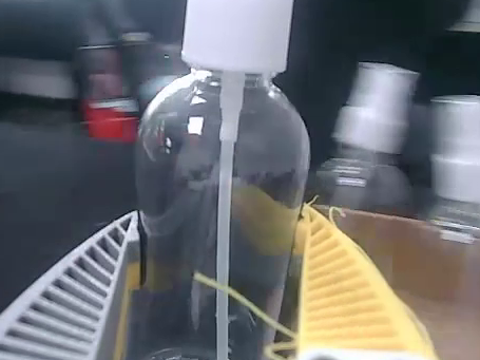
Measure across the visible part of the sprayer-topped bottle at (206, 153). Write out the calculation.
Actual size ≈ 4.1 cm
Edges: (138, 149), (308, 160)
Size in the image = √((308 - 138)² + (160 - 149)²) = 170 px
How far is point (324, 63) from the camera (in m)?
0.60
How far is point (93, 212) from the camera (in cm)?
40.4
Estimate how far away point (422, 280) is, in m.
0.29
